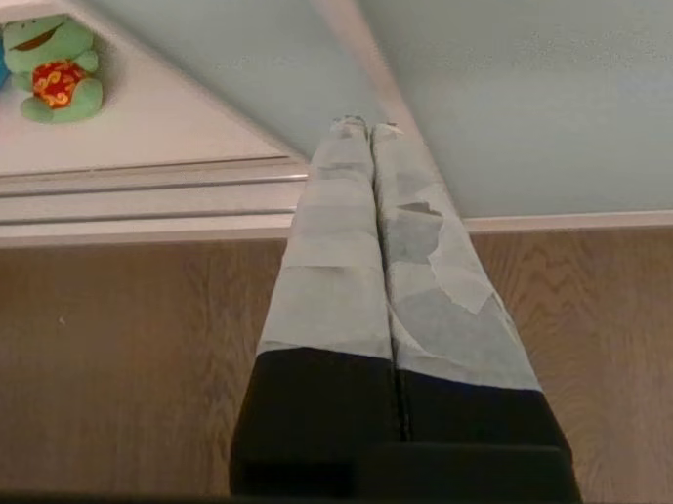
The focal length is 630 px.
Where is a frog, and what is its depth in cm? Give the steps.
Location: (55, 48)
Edges: (12, 74), (98, 64)
Size in the image = √((98 − 12)² + (74 − 64)²) = 87 px
Real size ≈ 12.6 cm
Distance = focal length × real size / size in the image = 630 × 12.6 / 87 = 91.2 cm
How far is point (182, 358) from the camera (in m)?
0.924
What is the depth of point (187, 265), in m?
0.949
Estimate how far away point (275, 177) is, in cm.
86.1
